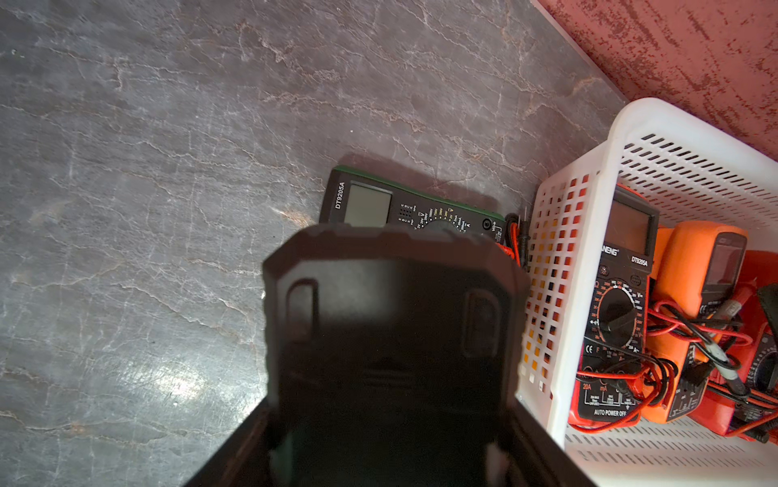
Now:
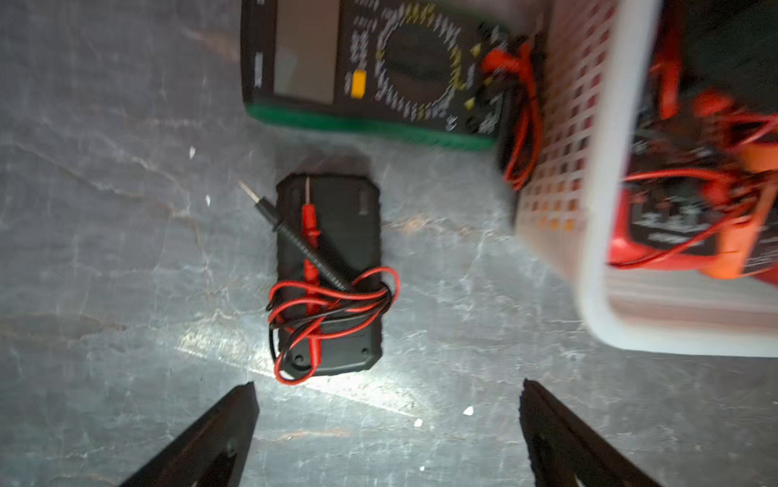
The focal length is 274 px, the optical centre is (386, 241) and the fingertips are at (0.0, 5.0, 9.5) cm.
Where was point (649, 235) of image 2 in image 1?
[595, 411]
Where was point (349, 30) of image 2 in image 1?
[395, 222]
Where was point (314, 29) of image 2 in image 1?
[371, 221]
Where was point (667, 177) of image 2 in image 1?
[603, 377]
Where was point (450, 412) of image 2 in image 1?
out of view
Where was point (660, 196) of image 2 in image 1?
[602, 381]
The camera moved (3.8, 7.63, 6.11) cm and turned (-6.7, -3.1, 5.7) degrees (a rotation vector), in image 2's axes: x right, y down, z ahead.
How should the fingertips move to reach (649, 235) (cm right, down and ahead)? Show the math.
In image 1: (595, 411)
Lens distortion: small, but non-square pixels can throw off triangulation
Estimated depth: about 14.4 cm
Right of the camera = (x - centre x) * depth / focal length = (649 - 386) * 14.4 / 274 = 13.8 cm
Down from the camera = (y - centre y) * depth / focal length = (235 - 241) * 14.4 / 274 = -0.3 cm
Offset = (right, down, depth) - fingertips = (13.8, -0.3, 14.4) - (0.0, 5.0, 9.5) = (13.8, -5.3, 4.9) cm
Between the fingers? no
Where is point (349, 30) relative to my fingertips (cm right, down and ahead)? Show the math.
In image 1: (395, 222)
Lens distortion: small
Corrected for the turn = (395, 222) rotated by (6.7, 3.1, -5.7) degrees = (407, 188)
Parallax in y = 188 - 30 = 158 px
Pixels from centre = 188 - 241 = -53 px
Depth = (focal length * move down - pixels from centre * move ahead) / parallax = (274 * 7.63 - (-53) * 6.11) / 158 = (2090.62 - (-323.83)) / 158 = 2414.45 / 158 = 15.3 cm
Right of the camera: about -2.1 cm
Down from the camera: about -11.0 cm
Offset = (right, down, depth) - fingertips = (-2.1, -11.0, 15.3) - (0.0, 5.0, 9.5) = (-2.1, -16.0, 5.8) cm
Between the fingers? no
